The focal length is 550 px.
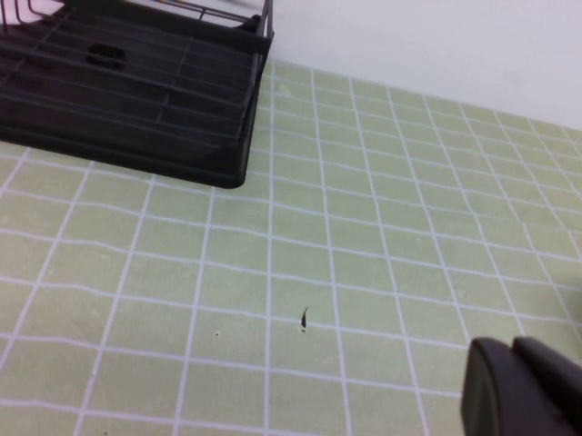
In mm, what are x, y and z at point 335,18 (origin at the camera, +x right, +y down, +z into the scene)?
(53, -244, 639)

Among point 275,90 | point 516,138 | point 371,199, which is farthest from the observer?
point 516,138

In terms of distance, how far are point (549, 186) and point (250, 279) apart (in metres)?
0.390

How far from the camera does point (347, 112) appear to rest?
608 millimetres

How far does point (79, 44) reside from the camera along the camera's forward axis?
53.0 centimetres

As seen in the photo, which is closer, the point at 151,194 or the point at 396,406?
the point at 396,406

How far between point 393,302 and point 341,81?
33.2 cm

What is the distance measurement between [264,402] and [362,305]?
0.374 feet

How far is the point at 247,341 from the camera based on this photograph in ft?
1.171

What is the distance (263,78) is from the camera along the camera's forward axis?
2.003 ft

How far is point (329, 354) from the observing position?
0.367 meters

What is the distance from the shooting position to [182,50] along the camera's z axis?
0.563 meters

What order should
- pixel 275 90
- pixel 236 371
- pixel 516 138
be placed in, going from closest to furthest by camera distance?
1. pixel 236 371
2. pixel 275 90
3. pixel 516 138

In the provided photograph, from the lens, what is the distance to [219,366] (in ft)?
1.109

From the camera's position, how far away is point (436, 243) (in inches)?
19.02

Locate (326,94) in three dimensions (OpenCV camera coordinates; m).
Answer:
(0.043, -0.154, 0.623)

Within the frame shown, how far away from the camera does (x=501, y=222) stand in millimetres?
534

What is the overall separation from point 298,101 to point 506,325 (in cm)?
31.1

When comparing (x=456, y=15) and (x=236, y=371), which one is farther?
(x=456, y=15)

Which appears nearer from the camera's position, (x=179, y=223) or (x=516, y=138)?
(x=179, y=223)

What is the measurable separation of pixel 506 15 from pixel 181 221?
468mm

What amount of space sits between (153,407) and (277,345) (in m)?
0.089

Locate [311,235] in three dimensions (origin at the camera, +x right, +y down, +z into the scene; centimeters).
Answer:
(1.8, 0.5, 44.6)
